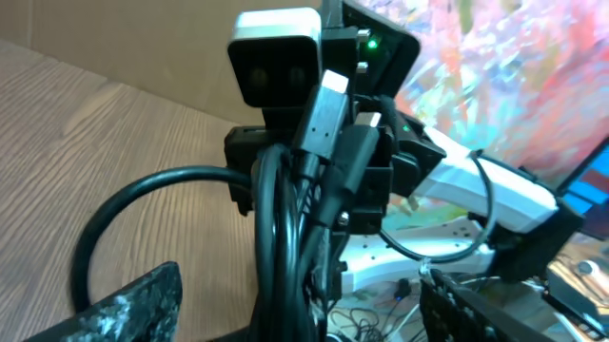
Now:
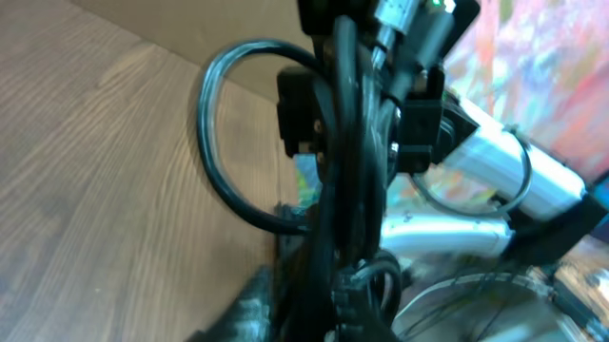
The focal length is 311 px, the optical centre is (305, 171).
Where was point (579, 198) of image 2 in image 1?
[554, 208]
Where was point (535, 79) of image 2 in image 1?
[503, 82]
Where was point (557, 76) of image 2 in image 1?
[523, 78]
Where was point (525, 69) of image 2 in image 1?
[492, 74]
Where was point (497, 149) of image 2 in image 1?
[465, 173]
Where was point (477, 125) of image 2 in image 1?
[442, 153]
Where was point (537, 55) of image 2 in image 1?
[501, 60]
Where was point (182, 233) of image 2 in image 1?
hidden
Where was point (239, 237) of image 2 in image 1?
[221, 277]
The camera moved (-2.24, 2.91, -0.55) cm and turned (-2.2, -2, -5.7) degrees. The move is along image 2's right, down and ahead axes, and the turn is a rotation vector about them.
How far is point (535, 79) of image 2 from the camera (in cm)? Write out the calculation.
In image 1: (503, 82)
Lens distortion: small
Without the rotation = (503, 82) rotated by (2.2, 2, 5.7) degrees = (530, 88)
Parallax in y = 88 - 79 = 9 px, too small to triangulate
Depth by eye ≈ 92.5 cm
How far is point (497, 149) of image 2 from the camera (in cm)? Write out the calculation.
In image 1: (465, 173)
Lens distortion: small
Without the rotation = (465, 173) rotated by (2.2, 2, 5.7) degrees = (478, 178)
Parallax in y = 178 - 149 = 29 px
Pixels from centre = 178 - 171 = 7 px
Depth = (focal length × move down - pixels from centre × move ahead) / parallax = (311 × 2.91 - 7 × (-0.55)) / 29 = (905.01 - (-3.85)) / 29 = 908.86 / 29 = 31.3 cm
